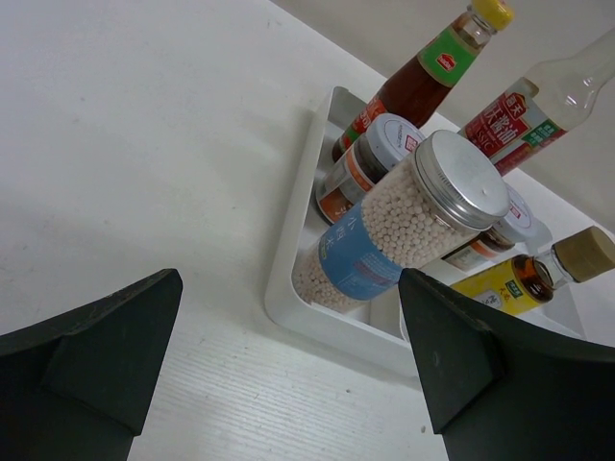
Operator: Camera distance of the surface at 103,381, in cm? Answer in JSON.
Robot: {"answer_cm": 9.4}
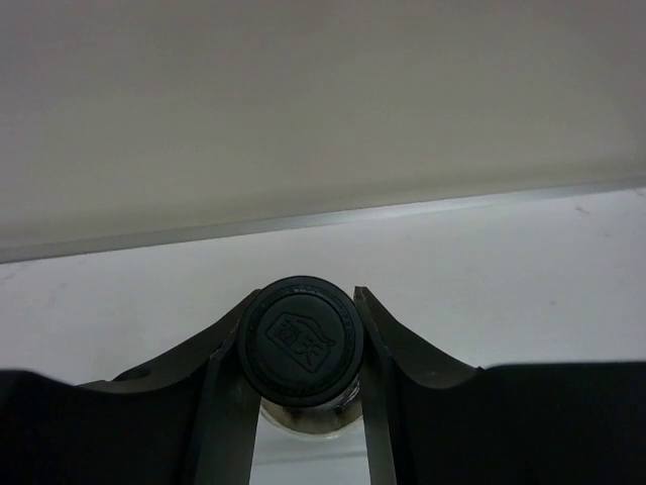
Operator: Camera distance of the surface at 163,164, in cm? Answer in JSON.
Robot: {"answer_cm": 44.2}
